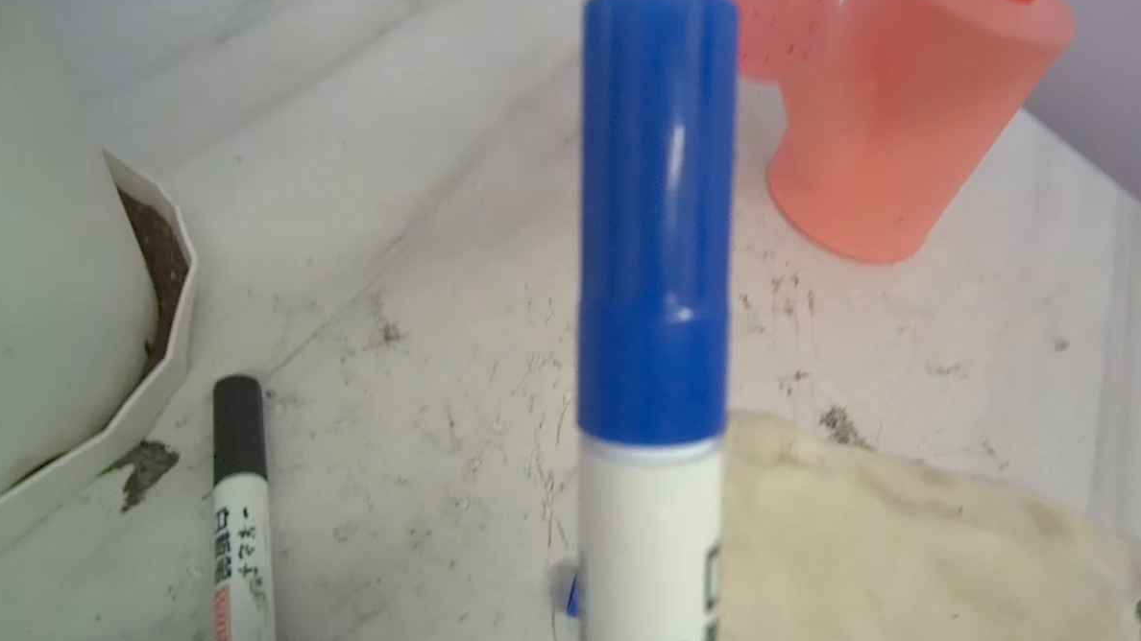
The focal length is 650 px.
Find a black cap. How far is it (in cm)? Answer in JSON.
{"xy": [238, 400], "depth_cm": 20.4}
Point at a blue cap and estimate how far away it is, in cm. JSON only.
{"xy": [661, 33], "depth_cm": 4.8}
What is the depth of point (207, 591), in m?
0.183
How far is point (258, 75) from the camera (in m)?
0.309
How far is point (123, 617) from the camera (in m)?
0.175
